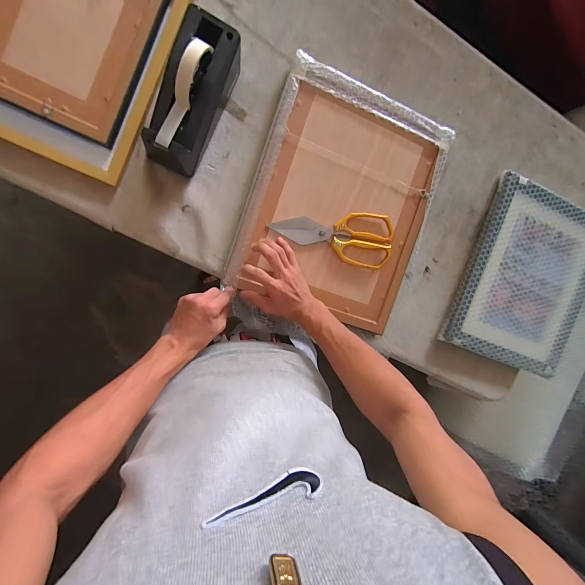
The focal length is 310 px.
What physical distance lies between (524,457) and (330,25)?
3.764 ft

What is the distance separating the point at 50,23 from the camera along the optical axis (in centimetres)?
44.5

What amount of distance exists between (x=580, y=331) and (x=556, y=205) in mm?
434

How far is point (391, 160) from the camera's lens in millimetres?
570

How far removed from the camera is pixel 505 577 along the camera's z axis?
16.5cm

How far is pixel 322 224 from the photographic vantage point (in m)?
0.551

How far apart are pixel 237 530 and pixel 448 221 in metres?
0.633

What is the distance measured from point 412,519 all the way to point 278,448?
0.115 meters

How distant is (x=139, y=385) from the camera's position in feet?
1.278

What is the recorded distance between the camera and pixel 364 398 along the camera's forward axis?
16.50 inches

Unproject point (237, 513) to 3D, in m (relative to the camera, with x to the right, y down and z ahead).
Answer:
(-0.034, 0.136, 0.189)

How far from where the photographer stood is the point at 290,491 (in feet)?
0.667

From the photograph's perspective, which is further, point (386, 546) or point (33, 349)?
point (33, 349)

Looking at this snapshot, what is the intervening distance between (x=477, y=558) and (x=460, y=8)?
4.746 feet

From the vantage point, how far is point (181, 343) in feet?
1.450

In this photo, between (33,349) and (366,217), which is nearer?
(366,217)

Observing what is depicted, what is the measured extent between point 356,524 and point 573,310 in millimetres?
783

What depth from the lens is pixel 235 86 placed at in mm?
527

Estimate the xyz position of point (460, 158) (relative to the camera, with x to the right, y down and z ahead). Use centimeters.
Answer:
(33.5, -26.6, 61.2)

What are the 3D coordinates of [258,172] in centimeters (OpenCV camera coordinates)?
(-5.8, -20.6, 52.8)

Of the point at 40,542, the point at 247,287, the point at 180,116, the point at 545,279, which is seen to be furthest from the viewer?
the point at 545,279

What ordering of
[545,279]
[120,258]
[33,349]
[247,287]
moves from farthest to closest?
1. [33,349]
2. [120,258]
3. [545,279]
4. [247,287]
